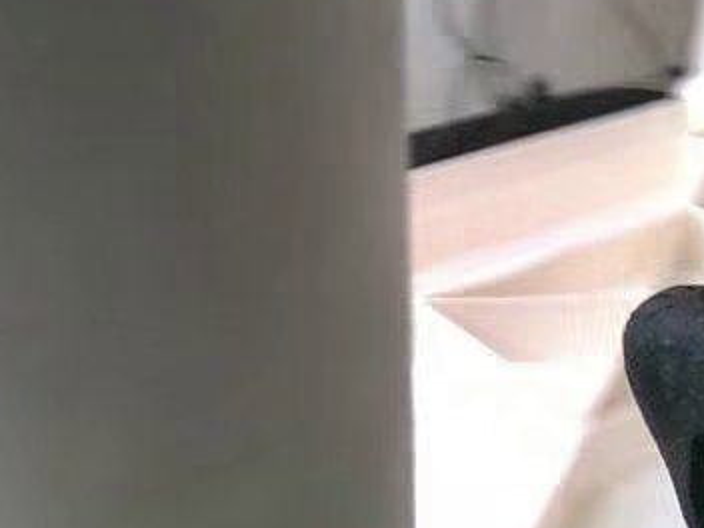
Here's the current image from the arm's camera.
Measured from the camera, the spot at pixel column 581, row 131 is 0.477 m away.
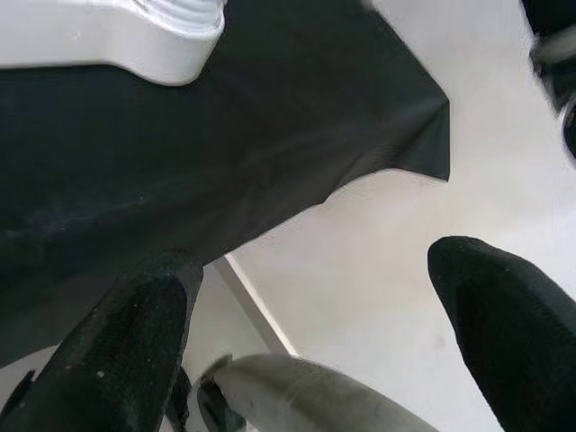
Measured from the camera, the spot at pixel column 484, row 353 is 0.076 m away.
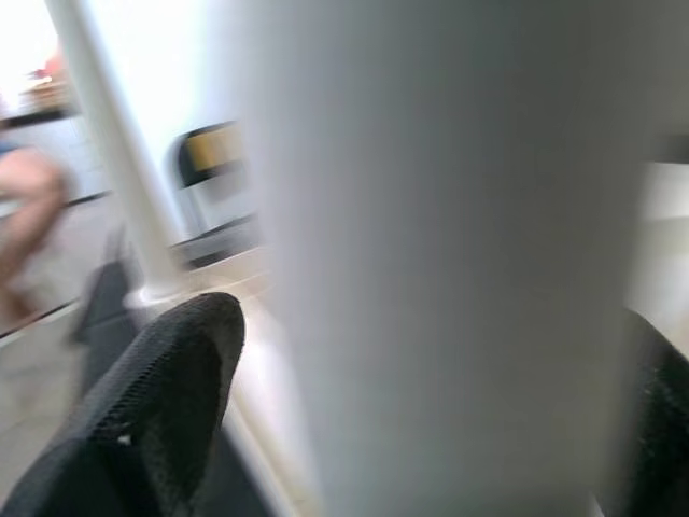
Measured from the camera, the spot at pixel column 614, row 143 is 0.035 m away.
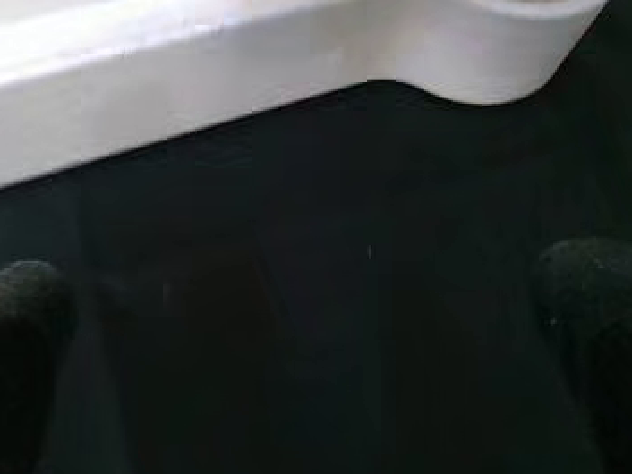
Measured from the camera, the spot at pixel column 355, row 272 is 0.186 m away.
